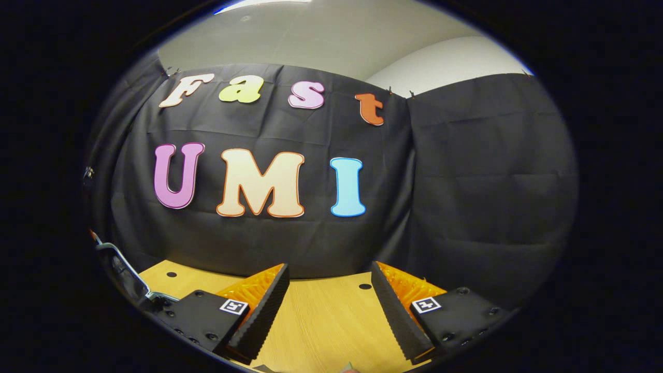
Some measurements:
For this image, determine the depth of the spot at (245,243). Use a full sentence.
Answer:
Measured from the camera, the spot at (245,243) is 57.8cm away.
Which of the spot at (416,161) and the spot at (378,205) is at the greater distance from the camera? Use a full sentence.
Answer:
Between the spot at (416,161) and the spot at (378,205), the one lying at greater depth is the spot at (416,161).
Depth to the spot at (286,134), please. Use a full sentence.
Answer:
The spot at (286,134) is at a depth of 68.5cm.
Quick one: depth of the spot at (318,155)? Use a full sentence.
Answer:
The z-distance from the camera to the spot at (318,155) is 73.5cm.
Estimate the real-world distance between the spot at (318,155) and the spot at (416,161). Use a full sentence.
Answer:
distance from the spot at (318,155) to the spot at (416,161) is roughly 65.8cm
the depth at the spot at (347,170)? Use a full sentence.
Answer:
The depth of the spot at (347,170) is 78.1cm.
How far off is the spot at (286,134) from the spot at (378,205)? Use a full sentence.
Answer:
The spot at (378,205) and the spot at (286,134) sit about 59.4cm from each other.
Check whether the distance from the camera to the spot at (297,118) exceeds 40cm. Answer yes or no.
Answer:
Yes.
